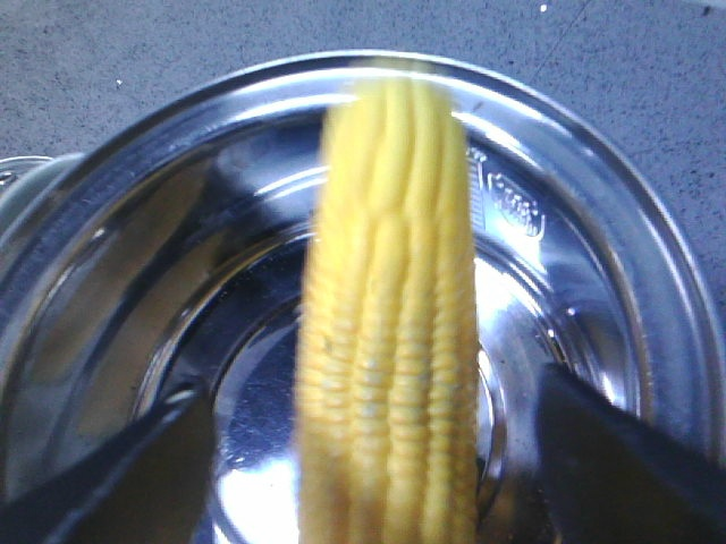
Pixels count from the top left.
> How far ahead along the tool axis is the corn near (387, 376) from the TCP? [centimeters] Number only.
1.0
